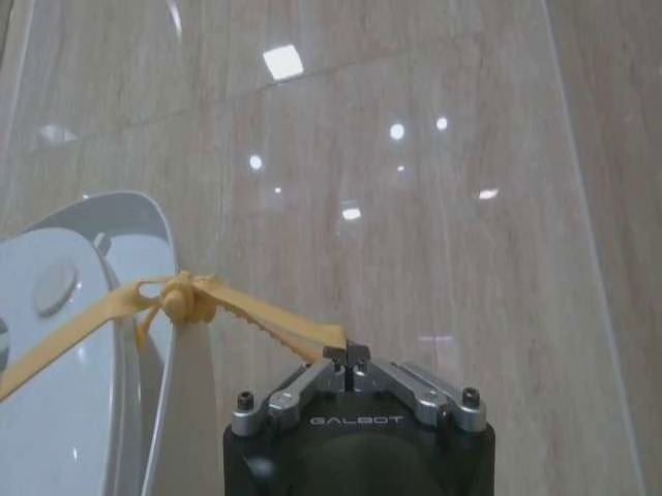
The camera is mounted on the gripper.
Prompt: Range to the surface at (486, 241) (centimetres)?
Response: 50cm.

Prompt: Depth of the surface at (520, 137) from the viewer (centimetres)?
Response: 52cm.

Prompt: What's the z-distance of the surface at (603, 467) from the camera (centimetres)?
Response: 43cm.

